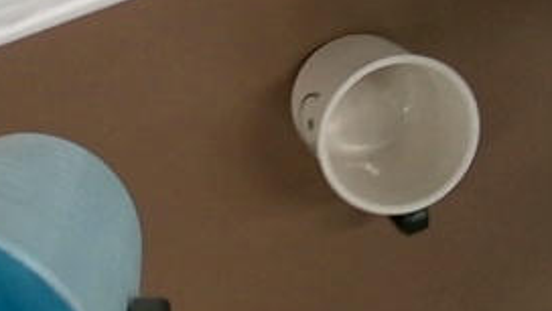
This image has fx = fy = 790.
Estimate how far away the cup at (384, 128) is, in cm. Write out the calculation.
Actual size ~ 11.3 cm
Endpoints: (293, 91), (469, 164)
Size in the image = sqrt((469 - 293)**2 + (164 - 91)**2) = 191 px
Distance = focal length * actual size / size in the image = 790 * 11.3 / 191 = 46.7 cm
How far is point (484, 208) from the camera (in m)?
0.56
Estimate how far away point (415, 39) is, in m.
0.52
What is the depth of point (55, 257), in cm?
12.8
